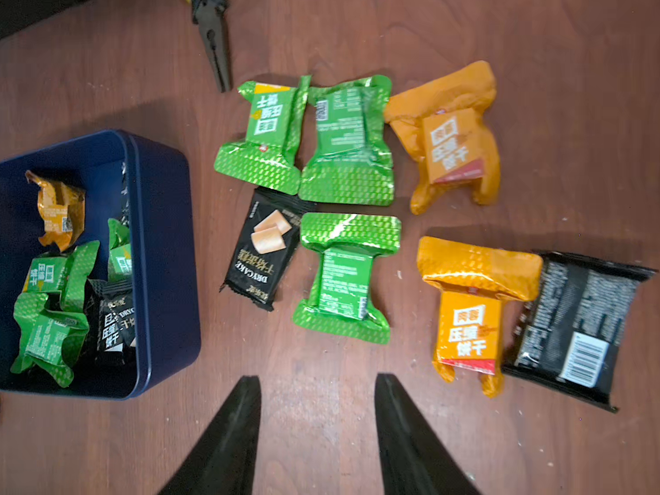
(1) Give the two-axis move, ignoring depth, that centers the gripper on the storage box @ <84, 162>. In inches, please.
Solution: Left: 9.2 inches; up: 0.5 inches
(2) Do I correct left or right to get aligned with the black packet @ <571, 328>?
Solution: Right
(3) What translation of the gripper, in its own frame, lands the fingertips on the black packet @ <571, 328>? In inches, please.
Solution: Right: 5.3 inches; down: 1.2 inches; forward: 2.4 inches
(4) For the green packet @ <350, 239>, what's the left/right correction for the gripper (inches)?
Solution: Right: 0.7 inches
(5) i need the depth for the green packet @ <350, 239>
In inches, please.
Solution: Approximately 8.1 inches
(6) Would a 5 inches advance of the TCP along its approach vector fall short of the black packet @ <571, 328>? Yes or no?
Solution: No
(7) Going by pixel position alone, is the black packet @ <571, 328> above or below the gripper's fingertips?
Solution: Above
